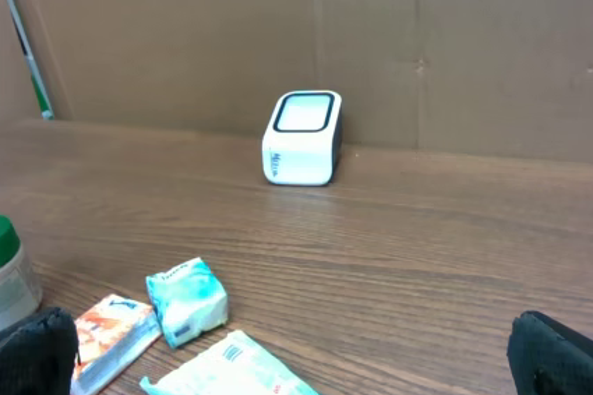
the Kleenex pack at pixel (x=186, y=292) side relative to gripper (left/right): left
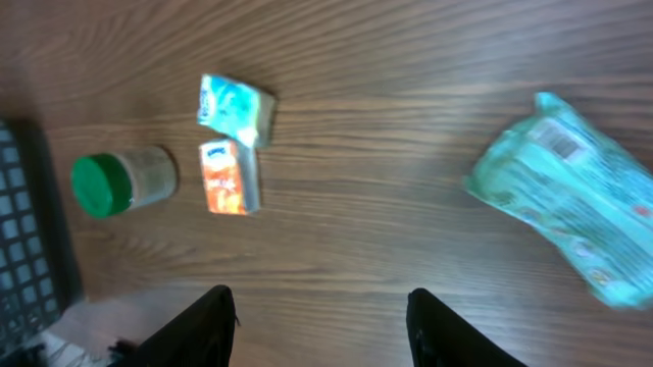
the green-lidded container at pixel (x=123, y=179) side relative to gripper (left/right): left
